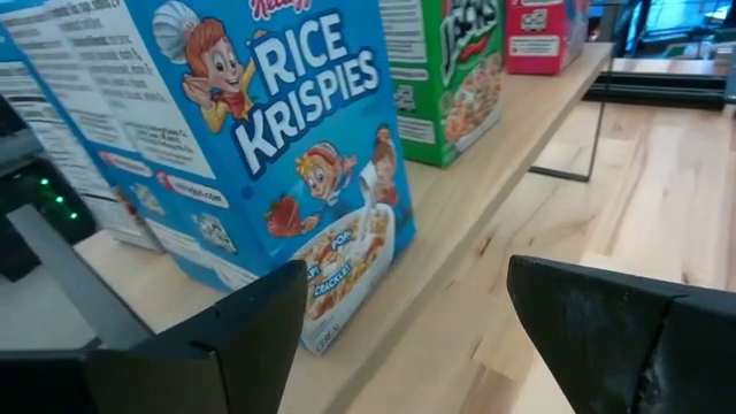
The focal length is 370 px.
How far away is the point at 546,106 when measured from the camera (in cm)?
25.3

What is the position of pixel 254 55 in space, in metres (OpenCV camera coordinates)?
(-0.028, -0.038, 0.090)

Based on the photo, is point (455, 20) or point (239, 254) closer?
point (239, 254)

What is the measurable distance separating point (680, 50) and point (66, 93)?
298.5 cm

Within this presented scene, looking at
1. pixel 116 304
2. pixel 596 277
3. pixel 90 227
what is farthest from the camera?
pixel 90 227

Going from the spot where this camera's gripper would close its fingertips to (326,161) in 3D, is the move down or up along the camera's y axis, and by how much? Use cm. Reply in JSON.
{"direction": "up", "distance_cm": 3.5}

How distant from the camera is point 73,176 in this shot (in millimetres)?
184

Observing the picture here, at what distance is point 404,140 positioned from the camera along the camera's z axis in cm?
21.8

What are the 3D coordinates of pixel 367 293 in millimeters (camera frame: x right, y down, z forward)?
(-2, 34, 152)

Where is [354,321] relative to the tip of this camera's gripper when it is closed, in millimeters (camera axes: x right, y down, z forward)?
(-17, 24, 35)

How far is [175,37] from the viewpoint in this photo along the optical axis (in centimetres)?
7.7

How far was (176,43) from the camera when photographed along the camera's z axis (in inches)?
3.06

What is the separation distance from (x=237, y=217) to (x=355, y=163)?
0.145ft

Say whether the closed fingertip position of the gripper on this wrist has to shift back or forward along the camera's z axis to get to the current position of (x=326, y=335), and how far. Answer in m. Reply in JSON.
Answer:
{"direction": "forward", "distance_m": 0.027}

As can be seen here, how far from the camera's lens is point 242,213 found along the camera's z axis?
0.10 meters

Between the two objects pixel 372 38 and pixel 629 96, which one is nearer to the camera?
pixel 372 38

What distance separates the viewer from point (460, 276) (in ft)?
1.13

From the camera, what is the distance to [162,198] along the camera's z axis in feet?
0.42

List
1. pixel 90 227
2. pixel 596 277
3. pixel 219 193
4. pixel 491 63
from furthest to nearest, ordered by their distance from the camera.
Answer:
pixel 90 227 > pixel 491 63 > pixel 219 193 > pixel 596 277

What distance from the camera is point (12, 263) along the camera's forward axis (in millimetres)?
1843

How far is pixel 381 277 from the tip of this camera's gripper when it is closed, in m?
0.05

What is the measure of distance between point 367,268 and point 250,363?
81 millimetres

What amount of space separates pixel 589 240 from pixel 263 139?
1.132ft

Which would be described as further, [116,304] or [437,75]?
[437,75]

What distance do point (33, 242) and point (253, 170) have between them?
0.15 metres

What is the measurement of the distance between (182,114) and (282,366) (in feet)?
0.21

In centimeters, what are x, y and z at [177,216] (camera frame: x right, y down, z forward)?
(-6.9, 0.2, 13.1)
